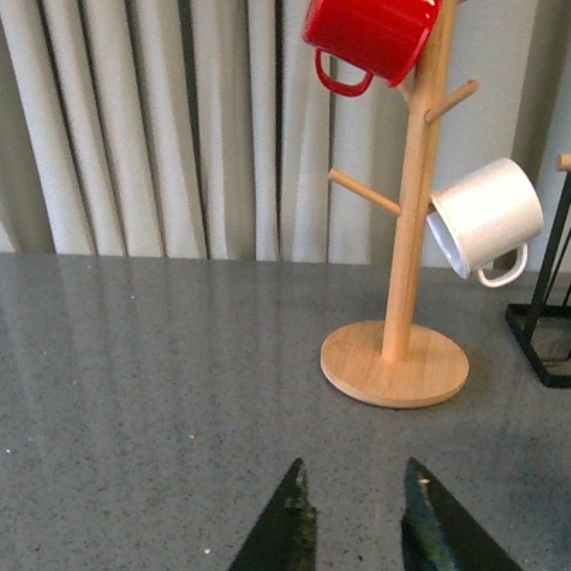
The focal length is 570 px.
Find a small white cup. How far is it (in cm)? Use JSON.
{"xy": [488, 215], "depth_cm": 40.5}
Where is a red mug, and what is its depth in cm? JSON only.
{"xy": [369, 36], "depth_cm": 33.4}
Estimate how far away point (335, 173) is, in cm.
40.2
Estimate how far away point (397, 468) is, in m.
0.392
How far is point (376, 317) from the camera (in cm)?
58.7
